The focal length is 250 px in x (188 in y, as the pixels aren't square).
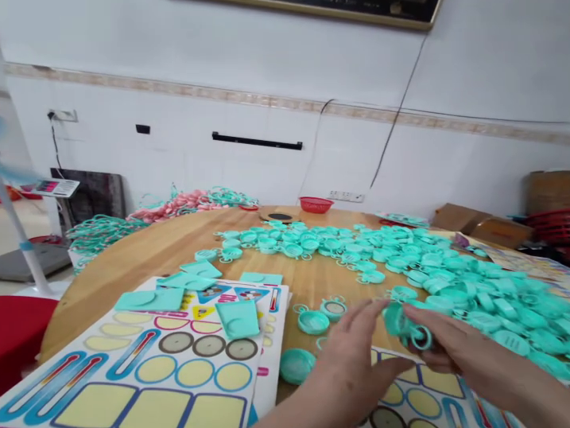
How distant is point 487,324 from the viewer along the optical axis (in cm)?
38.7

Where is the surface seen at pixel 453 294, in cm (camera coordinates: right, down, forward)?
(33.8, 21.4, 47.1)

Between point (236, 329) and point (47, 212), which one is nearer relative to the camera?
point (236, 329)

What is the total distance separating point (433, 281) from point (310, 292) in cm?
27.7

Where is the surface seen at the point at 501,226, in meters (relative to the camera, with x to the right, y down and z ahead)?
(1.207, 0.092, 1.354)

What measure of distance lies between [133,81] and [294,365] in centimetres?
187.2

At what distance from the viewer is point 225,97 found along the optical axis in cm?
153.5

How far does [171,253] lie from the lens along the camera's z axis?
57.1cm

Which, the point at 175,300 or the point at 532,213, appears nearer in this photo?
the point at 175,300

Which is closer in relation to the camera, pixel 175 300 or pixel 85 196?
pixel 175 300

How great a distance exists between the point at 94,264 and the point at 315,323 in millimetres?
446

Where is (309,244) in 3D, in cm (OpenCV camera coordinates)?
(6.8, 11.1, 66.6)

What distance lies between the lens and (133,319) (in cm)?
31.2

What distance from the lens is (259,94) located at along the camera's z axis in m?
1.498

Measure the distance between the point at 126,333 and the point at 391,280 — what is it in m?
0.510

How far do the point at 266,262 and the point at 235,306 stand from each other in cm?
23.0

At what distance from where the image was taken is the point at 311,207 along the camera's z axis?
1154 mm

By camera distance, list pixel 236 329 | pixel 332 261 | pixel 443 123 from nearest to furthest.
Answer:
pixel 236 329 < pixel 332 261 < pixel 443 123

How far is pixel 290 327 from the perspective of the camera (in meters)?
0.363

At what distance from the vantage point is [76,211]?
171.7 cm

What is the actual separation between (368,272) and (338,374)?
414 millimetres

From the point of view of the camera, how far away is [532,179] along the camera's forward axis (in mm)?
1641

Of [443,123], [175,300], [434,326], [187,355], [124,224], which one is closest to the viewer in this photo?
[434,326]
